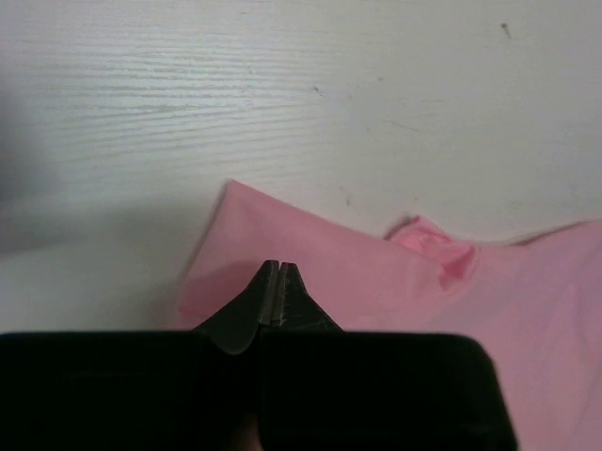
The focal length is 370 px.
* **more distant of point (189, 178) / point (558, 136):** point (558, 136)
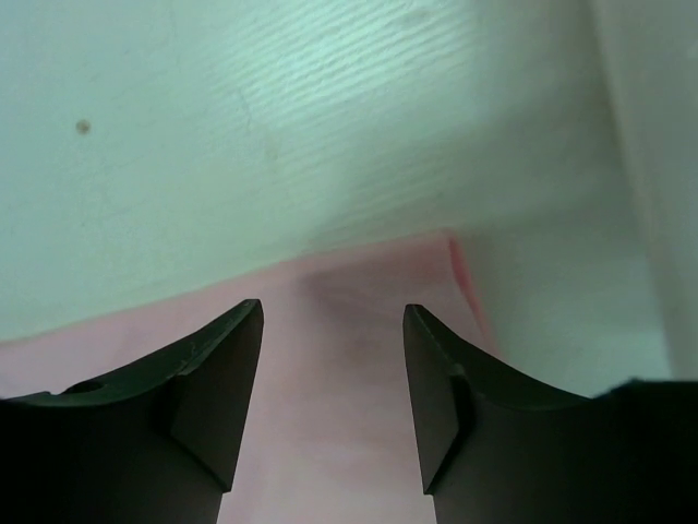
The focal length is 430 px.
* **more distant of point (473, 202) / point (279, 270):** point (279, 270)
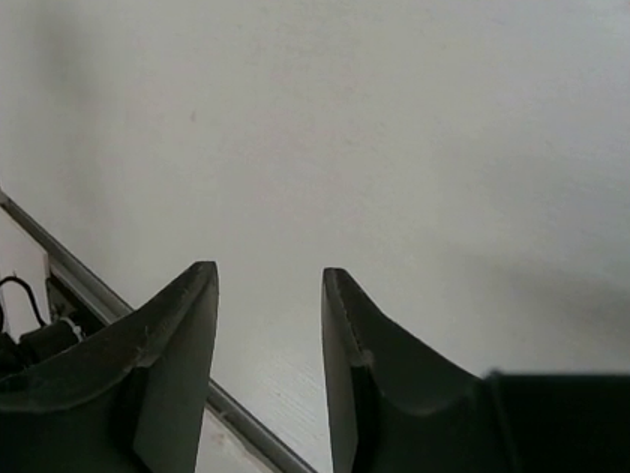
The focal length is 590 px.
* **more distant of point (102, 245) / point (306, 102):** point (102, 245)
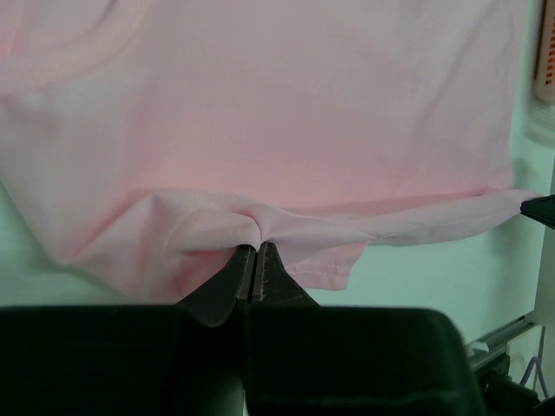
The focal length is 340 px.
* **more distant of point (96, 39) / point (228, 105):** point (228, 105)
